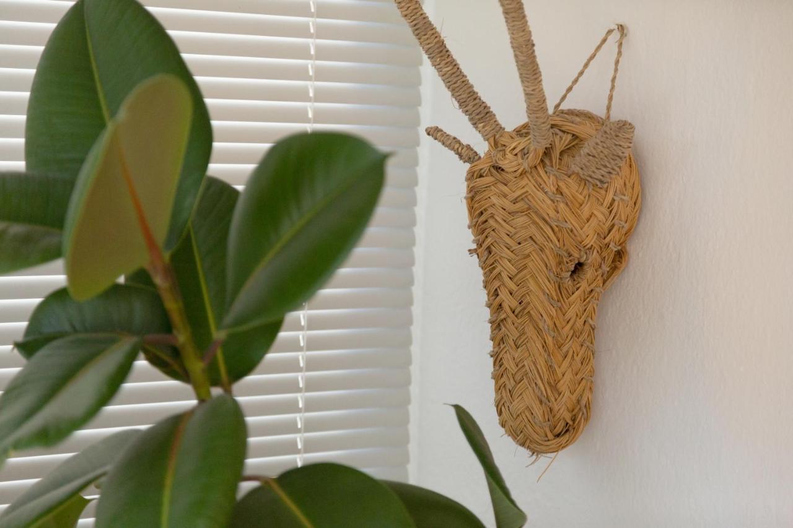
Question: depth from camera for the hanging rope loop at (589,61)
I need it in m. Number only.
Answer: 1.059

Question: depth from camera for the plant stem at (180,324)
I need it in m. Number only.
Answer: 0.807

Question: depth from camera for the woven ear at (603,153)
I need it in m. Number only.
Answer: 0.979

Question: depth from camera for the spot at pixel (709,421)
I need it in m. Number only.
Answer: 0.980

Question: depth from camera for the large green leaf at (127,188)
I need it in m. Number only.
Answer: 0.672

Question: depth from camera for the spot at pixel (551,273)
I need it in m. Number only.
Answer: 1.023

